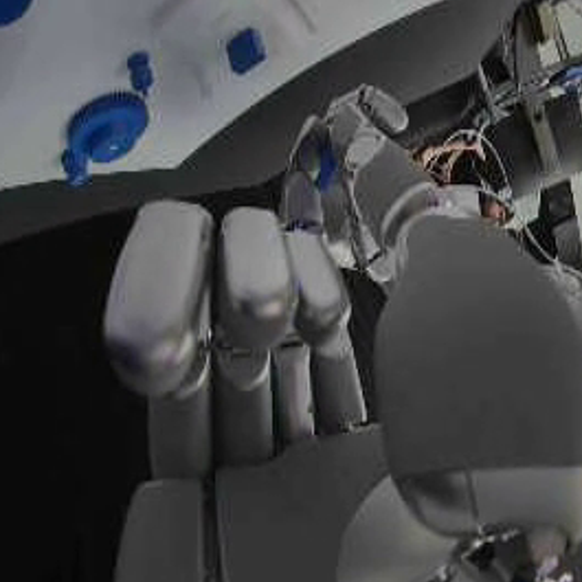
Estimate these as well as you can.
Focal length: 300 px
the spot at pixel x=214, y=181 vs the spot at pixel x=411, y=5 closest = The spot at pixel x=411, y=5.
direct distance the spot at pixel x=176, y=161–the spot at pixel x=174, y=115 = 10.9 cm.
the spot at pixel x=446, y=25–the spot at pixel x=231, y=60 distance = 25.7 cm.
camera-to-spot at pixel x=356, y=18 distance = 19.8 cm.
